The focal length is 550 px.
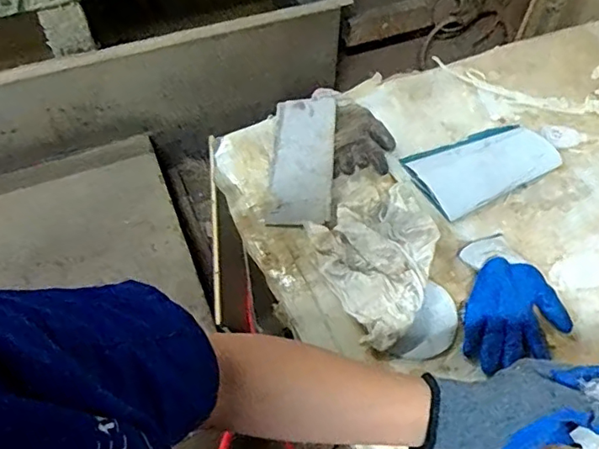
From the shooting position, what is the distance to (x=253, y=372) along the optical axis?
0.426m

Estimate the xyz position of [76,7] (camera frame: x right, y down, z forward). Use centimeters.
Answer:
(-61.3, -59.5, 153.3)

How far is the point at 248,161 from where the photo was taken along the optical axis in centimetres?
88.0

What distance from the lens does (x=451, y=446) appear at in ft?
1.427

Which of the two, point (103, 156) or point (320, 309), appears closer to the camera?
point (320, 309)

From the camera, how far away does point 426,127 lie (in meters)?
0.928

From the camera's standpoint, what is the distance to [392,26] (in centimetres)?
214.9

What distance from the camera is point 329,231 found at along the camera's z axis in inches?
30.49

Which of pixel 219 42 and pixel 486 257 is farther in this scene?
pixel 219 42

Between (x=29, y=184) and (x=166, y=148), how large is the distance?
448 millimetres

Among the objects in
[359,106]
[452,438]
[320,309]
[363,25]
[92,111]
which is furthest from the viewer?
[363,25]

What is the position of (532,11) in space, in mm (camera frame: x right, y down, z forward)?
(851, -780, 2010)

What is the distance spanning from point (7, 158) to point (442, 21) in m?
1.648

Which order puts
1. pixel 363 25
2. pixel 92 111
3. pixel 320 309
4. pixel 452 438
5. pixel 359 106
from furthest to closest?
pixel 363 25 > pixel 92 111 > pixel 359 106 > pixel 320 309 > pixel 452 438

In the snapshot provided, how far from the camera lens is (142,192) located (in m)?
1.686

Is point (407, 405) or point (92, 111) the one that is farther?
point (92, 111)

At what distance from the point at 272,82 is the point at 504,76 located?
3.402ft

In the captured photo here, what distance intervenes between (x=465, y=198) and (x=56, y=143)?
129.4 cm

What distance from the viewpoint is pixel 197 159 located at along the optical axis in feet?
6.365

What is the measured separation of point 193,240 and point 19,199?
0.532 metres

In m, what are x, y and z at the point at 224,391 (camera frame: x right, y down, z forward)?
(-0.057, 0.126, 0.420)

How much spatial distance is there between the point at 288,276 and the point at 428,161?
294mm

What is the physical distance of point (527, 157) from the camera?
88.1 centimetres
